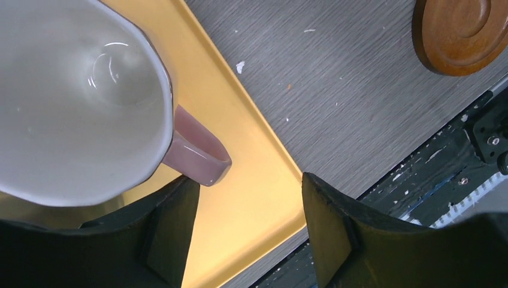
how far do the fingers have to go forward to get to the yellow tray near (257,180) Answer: Approximately 5.2 cm
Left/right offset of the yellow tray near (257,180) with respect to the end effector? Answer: 0.6 cm right
